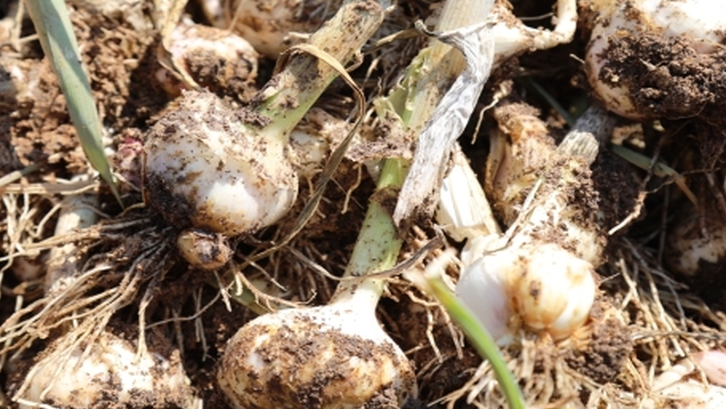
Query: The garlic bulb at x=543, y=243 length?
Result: End to end, the garlic bulb at x=543, y=243 spans about 0.070 m.
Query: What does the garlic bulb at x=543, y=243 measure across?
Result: The garlic bulb at x=543, y=243 has a width of 0.035 m.
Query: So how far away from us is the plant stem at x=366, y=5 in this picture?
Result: Measured from the camera, the plant stem at x=366, y=5 is 0.419 m away.
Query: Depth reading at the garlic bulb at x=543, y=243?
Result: Along the camera's viewing axis, the garlic bulb at x=543, y=243 is 0.402 m out.
